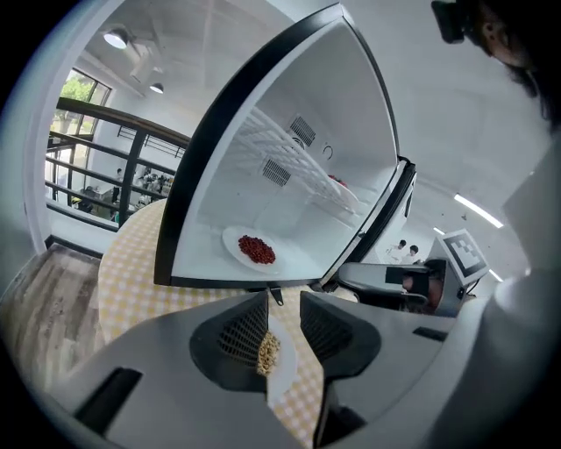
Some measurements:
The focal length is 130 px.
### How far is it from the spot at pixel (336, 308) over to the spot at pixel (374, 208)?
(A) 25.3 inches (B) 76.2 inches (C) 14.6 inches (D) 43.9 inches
C

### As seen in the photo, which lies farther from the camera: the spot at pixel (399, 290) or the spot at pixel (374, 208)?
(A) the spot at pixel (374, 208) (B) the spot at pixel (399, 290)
A

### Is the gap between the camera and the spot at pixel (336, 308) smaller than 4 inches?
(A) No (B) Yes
B

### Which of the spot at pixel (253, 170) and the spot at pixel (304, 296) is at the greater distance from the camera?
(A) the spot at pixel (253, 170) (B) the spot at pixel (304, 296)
A

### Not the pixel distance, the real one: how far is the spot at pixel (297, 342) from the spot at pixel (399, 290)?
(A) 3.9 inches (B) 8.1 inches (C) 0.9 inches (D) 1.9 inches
B

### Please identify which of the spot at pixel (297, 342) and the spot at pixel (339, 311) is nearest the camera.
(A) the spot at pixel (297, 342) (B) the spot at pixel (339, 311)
B

